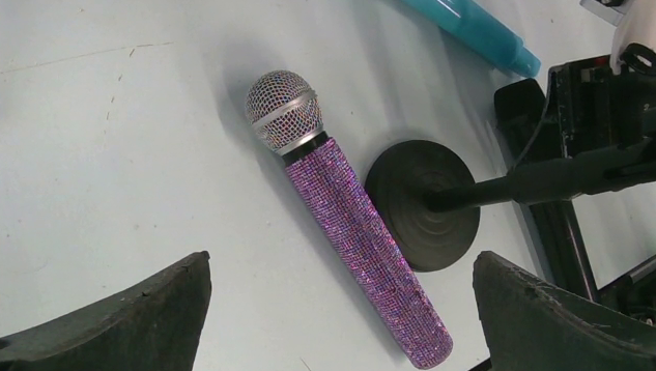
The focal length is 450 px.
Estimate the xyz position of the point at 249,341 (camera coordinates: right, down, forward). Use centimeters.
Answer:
(-5.3, 10.6, 30.0)

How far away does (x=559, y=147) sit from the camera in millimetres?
339

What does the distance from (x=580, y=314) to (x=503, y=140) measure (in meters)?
0.367

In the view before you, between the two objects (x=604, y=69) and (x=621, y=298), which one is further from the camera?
(x=621, y=298)

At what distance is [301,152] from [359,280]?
4.05 inches

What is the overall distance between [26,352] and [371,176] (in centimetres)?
29.7

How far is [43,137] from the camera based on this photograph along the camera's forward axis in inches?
10.73

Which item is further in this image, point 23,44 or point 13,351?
point 23,44

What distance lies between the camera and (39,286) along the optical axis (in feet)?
0.850

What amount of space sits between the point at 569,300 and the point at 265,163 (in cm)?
25.4

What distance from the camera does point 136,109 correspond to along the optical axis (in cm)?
29.6

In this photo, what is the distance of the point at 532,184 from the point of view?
0.259 m

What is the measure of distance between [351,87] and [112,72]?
0.569 feet

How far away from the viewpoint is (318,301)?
0.325 metres

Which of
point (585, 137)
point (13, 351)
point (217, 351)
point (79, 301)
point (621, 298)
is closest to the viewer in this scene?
point (13, 351)

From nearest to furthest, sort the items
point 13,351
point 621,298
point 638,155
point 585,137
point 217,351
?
point 13,351 < point 638,155 < point 217,351 < point 585,137 < point 621,298

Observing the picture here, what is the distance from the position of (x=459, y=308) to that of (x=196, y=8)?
314 mm

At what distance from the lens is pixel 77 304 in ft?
0.869

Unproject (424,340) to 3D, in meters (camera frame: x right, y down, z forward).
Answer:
(0.070, 0.113, 0.317)

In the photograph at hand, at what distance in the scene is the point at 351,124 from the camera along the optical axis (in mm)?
360

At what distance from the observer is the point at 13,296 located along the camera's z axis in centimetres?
25.3

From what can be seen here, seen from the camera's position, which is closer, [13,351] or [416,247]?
[13,351]

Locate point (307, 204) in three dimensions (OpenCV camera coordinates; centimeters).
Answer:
(-1.4, 1.4, 31.6)
